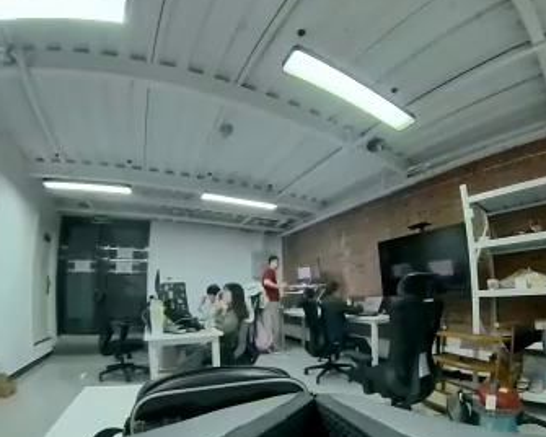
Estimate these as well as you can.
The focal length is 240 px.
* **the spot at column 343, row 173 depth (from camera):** 12.4 ft
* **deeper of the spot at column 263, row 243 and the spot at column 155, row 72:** the spot at column 263, row 243
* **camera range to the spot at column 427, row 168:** 9.4 ft
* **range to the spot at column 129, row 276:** 14.1 ft
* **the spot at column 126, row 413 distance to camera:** 1.5 ft
